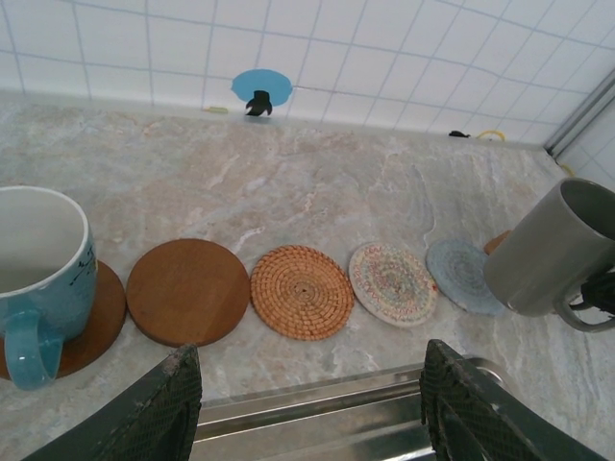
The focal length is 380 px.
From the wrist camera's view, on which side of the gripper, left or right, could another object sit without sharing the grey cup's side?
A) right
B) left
B)
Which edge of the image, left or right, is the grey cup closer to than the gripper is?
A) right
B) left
A)
